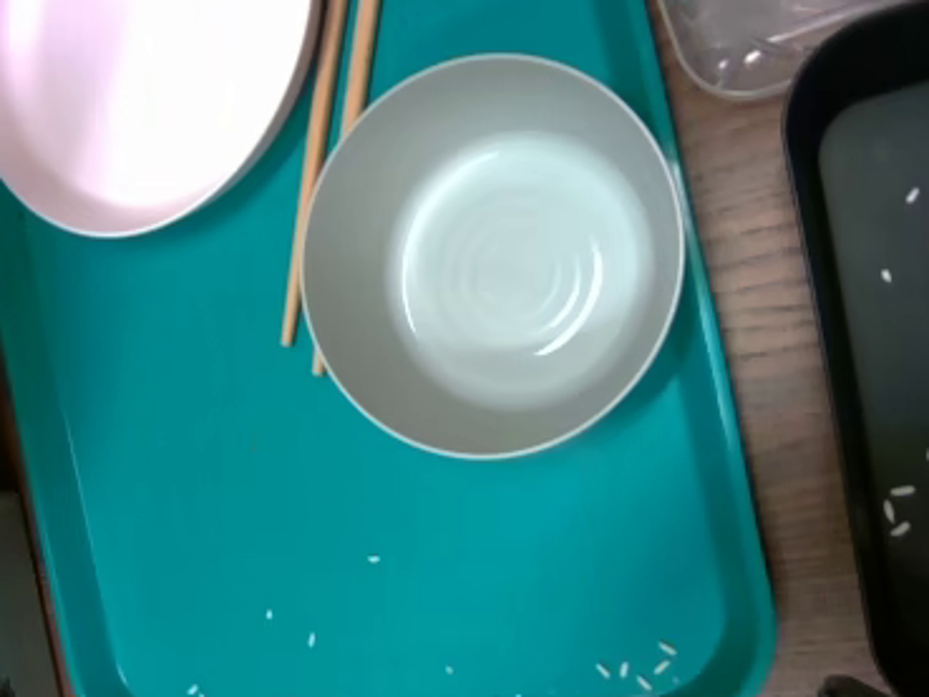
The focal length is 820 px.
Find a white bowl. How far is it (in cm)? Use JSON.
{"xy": [499, 220], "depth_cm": 28.3}
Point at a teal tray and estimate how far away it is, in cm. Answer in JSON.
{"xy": [326, 569], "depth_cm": 32.7}
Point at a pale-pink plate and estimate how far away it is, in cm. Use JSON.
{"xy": [134, 66], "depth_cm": 34.7}
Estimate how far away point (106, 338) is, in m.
0.365
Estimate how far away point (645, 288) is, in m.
0.261
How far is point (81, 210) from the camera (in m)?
0.350
